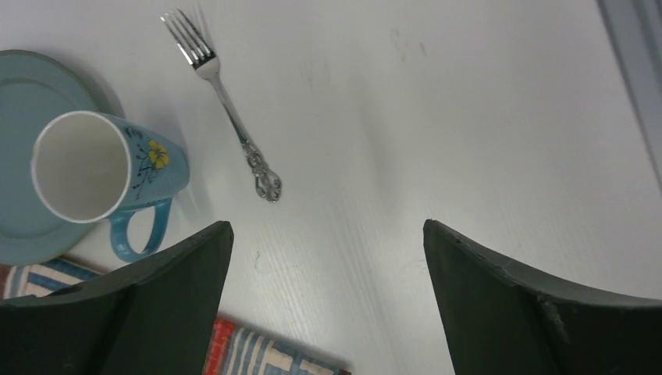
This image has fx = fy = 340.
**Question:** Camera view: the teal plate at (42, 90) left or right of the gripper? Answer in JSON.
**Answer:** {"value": "left"}

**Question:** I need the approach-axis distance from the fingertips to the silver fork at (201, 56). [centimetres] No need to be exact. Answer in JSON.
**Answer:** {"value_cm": 23}

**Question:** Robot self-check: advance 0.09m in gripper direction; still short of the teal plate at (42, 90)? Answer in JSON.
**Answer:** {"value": true}

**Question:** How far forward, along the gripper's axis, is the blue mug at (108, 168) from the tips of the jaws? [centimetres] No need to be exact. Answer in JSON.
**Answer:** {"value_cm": 13}

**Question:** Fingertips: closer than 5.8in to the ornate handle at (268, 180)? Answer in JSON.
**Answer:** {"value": false}

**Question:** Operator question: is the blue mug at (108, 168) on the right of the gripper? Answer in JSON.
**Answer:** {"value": false}

